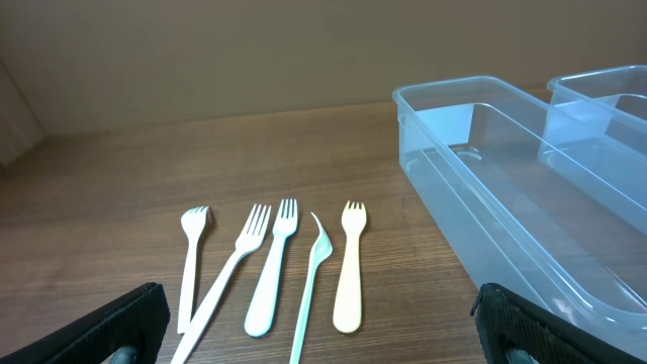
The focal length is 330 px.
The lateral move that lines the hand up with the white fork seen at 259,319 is 5.2 centimetres left.
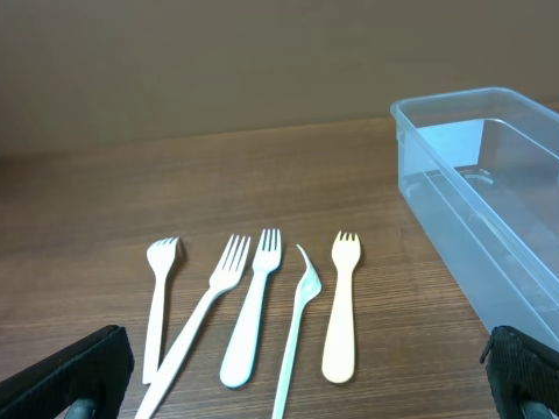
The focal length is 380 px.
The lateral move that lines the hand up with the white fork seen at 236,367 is 5.2 centimetres left.
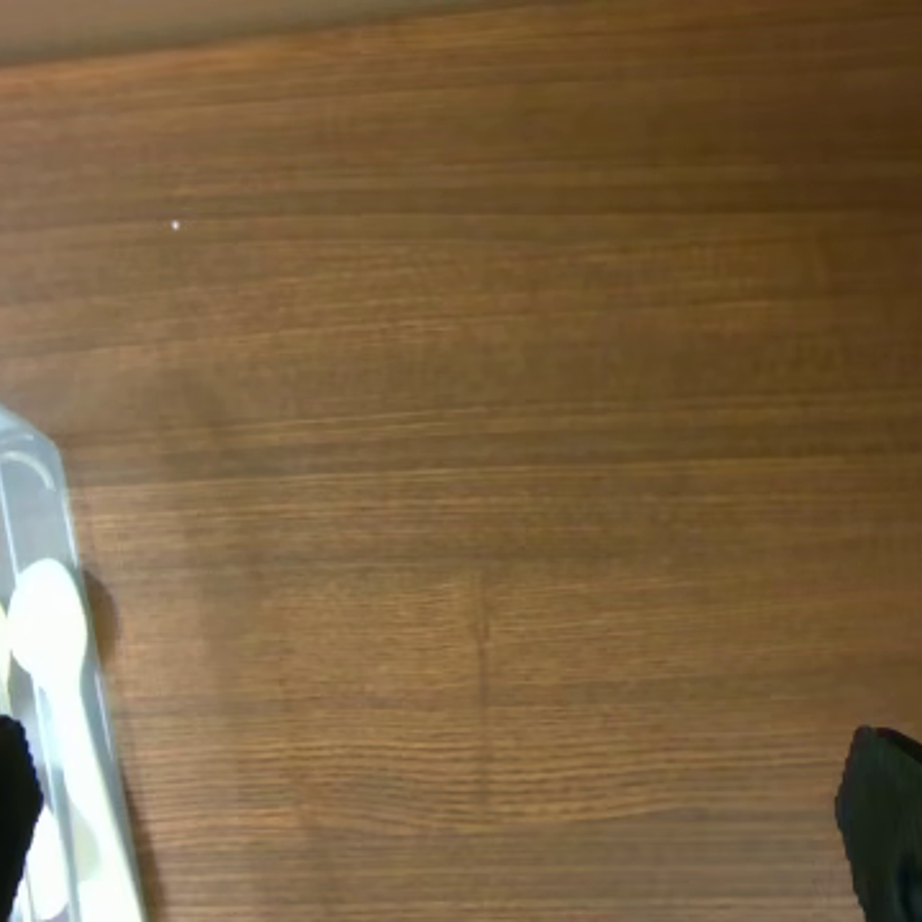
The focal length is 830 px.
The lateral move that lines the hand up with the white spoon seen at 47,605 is 16.7 centimetres left.
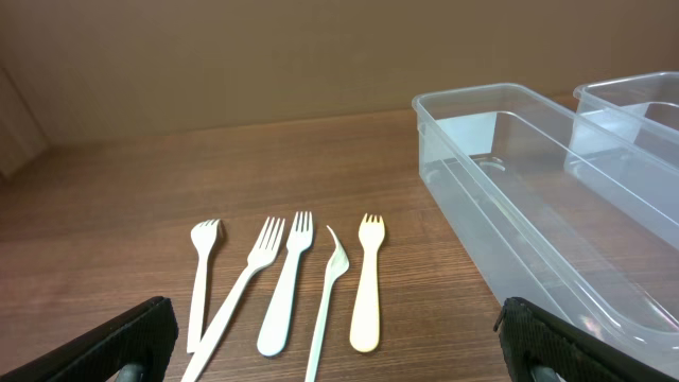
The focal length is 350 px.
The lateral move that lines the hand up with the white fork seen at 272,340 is 5.2 centimetres left.
